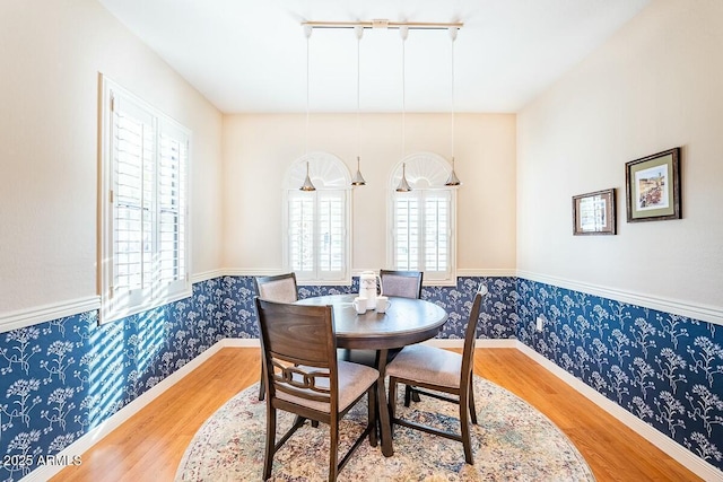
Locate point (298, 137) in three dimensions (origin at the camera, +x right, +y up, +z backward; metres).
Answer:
(-0.78, 1.29, -3.98)

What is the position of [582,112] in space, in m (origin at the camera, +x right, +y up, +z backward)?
(1.96, 1.14, -2.85)

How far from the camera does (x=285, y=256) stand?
3.94 metres

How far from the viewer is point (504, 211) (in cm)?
398

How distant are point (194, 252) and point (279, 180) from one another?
1.29 m

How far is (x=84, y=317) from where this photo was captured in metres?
2.03

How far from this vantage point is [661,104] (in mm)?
2084

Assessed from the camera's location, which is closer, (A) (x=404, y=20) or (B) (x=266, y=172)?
(A) (x=404, y=20)

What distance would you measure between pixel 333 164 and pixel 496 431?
10.2 feet

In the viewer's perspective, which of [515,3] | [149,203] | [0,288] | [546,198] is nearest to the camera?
[0,288]

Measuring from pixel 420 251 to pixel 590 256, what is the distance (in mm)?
1695

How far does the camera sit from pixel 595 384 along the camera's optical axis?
2631 mm

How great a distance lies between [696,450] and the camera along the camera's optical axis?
72.6 inches

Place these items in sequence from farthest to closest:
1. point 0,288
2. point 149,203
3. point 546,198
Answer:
point 546,198 → point 149,203 → point 0,288

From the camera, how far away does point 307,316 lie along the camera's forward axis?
1.57 meters

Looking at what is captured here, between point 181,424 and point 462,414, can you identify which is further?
point 181,424

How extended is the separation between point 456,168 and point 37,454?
4208 mm

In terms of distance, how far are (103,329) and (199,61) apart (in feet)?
7.60

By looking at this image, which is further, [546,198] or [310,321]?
[546,198]

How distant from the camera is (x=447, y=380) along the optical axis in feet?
6.35

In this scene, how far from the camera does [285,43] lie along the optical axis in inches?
102

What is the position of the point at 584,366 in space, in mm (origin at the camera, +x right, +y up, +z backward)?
(1924, -1081, -2770)

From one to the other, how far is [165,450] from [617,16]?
422cm
